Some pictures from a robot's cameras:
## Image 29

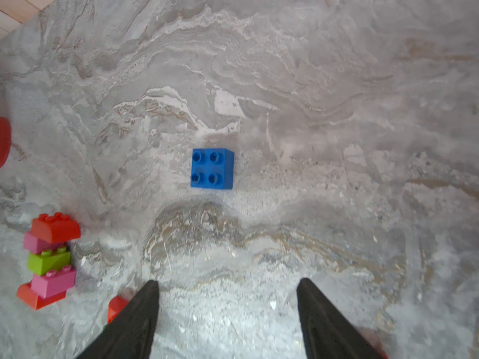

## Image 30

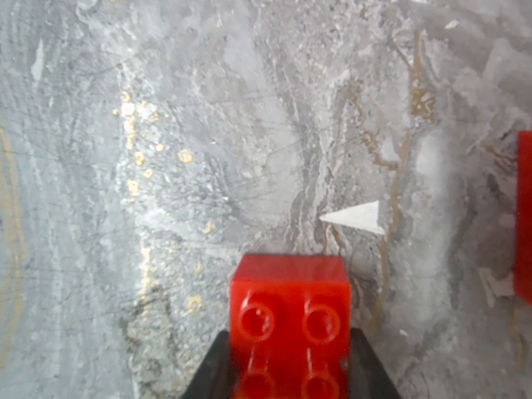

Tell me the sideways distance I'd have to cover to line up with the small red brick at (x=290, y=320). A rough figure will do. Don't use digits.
one millimetre to the left
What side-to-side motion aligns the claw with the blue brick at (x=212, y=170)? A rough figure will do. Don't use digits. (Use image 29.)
sixteen millimetres to the left
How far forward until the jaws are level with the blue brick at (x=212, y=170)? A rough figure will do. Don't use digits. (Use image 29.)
ninety millimetres
